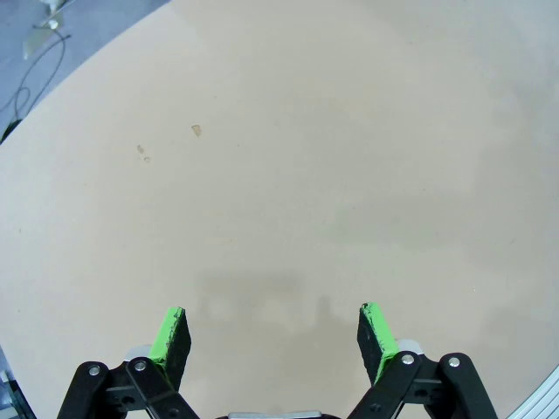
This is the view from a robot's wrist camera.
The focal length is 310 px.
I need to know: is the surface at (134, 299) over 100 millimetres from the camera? yep
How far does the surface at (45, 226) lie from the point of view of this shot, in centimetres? 28.4 centimetres
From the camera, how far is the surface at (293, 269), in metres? 0.264 metres
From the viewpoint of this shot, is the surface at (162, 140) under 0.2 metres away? nope
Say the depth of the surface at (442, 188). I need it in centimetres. 26.2 centimetres
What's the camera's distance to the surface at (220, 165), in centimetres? 27.8 centimetres
